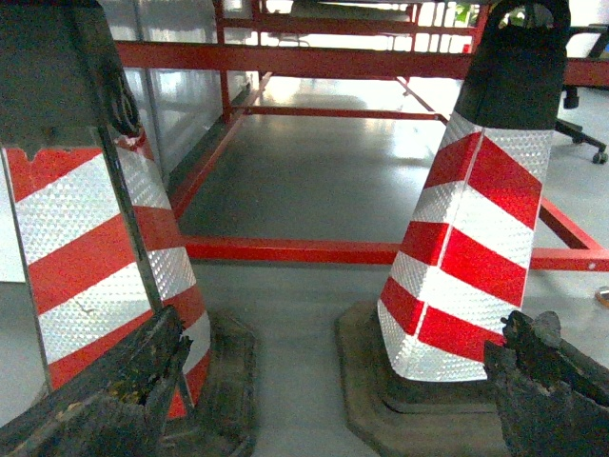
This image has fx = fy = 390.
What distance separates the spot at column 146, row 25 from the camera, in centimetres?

Roughly 117.4 cm.

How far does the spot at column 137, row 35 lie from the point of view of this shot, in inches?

43.9 in from the camera.

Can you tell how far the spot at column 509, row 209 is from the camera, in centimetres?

About 51.6 cm from the camera.

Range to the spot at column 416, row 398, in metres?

The camera is 0.656 m from the spot at column 416, row 398.

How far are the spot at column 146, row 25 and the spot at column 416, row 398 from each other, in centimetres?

approx 127.0 cm

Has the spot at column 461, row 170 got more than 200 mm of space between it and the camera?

Yes.

